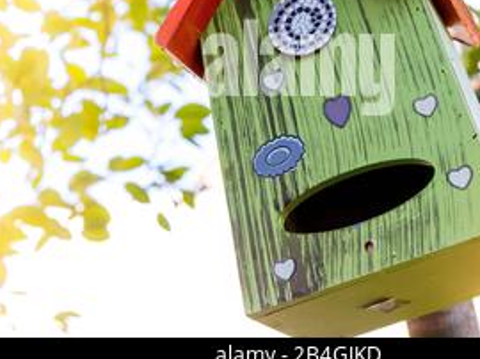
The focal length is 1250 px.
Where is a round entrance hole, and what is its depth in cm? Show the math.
Pixel: (358, 196)
Edge pixels: (285, 223), (434, 169)
Apparent size = √((434 − 285)² + (223 − 169)²) = 158 px
Physical size ≈ 8.7 cm
Depth = focal length × physical size / apparent size = 1250 × 8.7 / 158 = 68.8 cm
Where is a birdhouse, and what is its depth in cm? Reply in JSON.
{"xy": [345, 118], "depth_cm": 61.1}
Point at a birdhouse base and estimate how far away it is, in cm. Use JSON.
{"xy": [411, 287], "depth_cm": 59.9}
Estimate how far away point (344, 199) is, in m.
0.685
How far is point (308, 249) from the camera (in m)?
0.587
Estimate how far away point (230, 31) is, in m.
0.665
